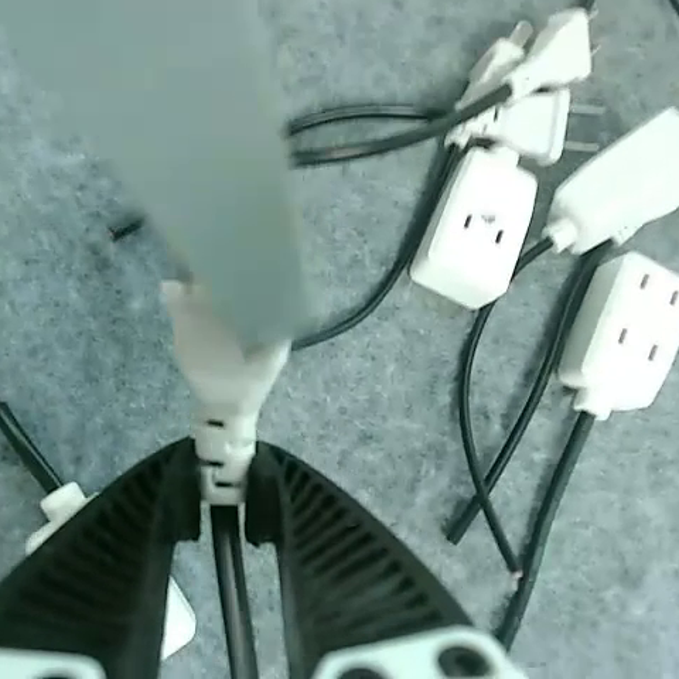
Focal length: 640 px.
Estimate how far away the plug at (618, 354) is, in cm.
22.1
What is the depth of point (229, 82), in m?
0.06
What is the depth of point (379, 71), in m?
0.24
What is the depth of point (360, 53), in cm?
24.1
